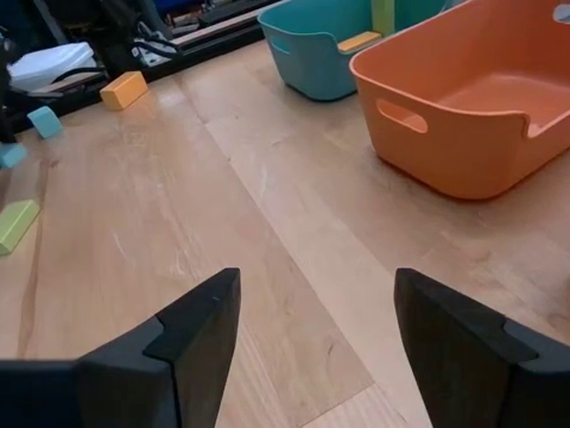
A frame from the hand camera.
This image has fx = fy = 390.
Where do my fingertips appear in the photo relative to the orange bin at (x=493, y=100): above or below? Below
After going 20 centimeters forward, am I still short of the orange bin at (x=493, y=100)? Yes
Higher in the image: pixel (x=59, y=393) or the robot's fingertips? The robot's fingertips
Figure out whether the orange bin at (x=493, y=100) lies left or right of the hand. right
